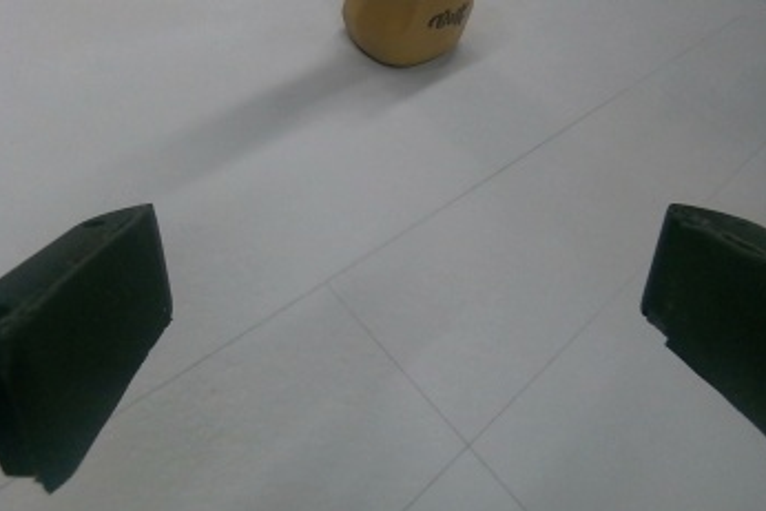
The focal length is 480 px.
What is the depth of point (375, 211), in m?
0.25
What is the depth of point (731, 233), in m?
0.07
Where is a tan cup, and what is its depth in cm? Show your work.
Pixel: (404, 32)
Edge pixels: (348, 33), (461, 33)
Apparent size = 461 − 348 = 113 px
Real size ≈ 7.4 cm
Depth = focal length × real size / apparent size = 480 × 7.4 / 113 = 31.4 cm
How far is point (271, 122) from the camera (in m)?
0.27
